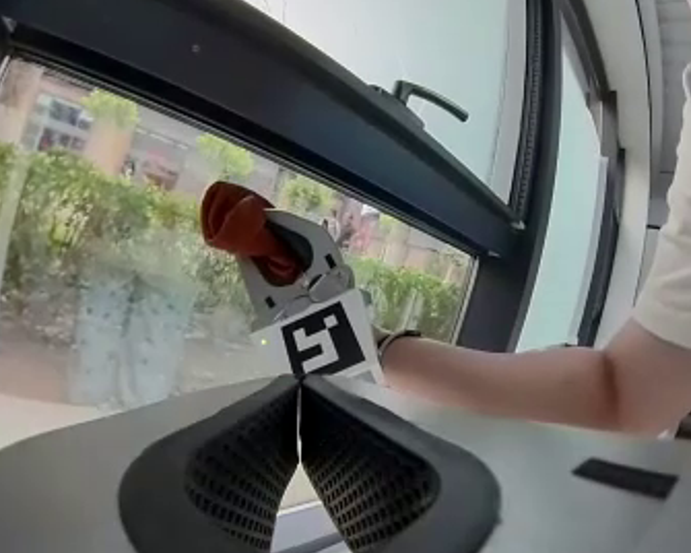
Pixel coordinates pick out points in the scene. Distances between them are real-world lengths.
| est. distance the point at (x=124, y=442) to the point at (x=182, y=366) | 362 millimetres |
| the point at (x=409, y=254) observed depth | 579 millimetres |
| shallower of the point at (x=89, y=139) and the point at (x=182, y=366) | the point at (x=89, y=139) |
| further back: the point at (x=415, y=203) or the point at (x=124, y=442) | the point at (x=415, y=203) |
| depth to the point at (x=250, y=432) | 83 millimetres |
| the point at (x=133, y=201) distance from viewpoint | 281 millimetres |
